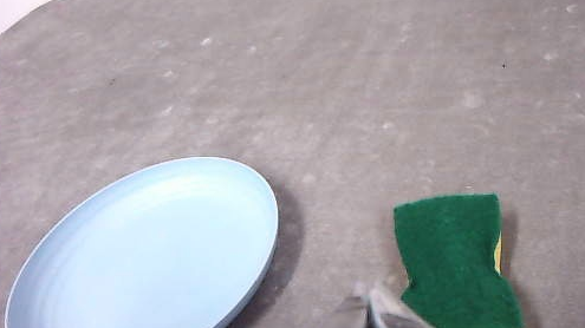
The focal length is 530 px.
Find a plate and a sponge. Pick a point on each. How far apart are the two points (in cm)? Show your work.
Plate: at (142, 264), depth ≈ 40.6 cm
Sponge: at (457, 273), depth ≈ 30.2 cm
Gap across the image ≈ 22.3 cm
Depth gap = 40.6 - 30.2 = 10.4 cm
Total distance = √(gap across the image² + depth gap²) = √(22.3² + 10.4²) = 24.6 cm
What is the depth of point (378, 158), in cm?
43.8
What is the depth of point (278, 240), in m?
0.401
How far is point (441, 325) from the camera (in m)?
0.285
